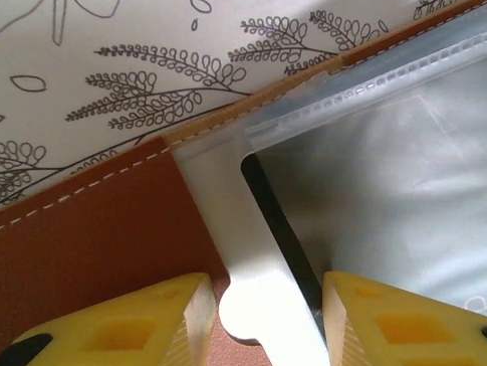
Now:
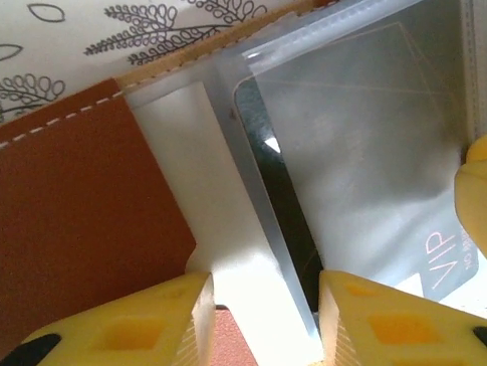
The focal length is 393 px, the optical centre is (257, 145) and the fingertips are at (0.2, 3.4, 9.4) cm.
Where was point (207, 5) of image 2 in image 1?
[186, 70]
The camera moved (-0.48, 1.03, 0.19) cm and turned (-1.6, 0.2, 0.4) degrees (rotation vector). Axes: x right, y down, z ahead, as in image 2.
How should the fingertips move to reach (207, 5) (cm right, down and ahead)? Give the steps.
In image 1: (186, 70)
Lens distortion: small
With the camera's turn undone = (186, 70) rotated by (1.6, -0.2, -0.4) degrees = (184, 59)
Parallax in y = 59 - 5 = 54 px
Pixels from centre = 59 - 145 = -86 px
Depth = (focal length · move down - pixels from centre · move ahead) / parallax = (393 · 1.03 - (-86) · 0.19) / 54 = (404.79 - (-16.34)) / 54 = 421.13 / 54 = 7.8 cm
Right of the camera = (x - centre x) · depth / focal length = (207 - 257) · 7.8 / 393 = -1.0 cm
Down from the camera = (y - centre y) · depth / focal length = (5 - 145) · 7.8 / 393 = -2.8 cm
Offset = (right, down, depth) - fingertips = (-1.0, -2.8, 7.8) - (0.2, 3.4, 9.4) = (-1.2, -6.2, -1.6) cm
Between the fingers? no
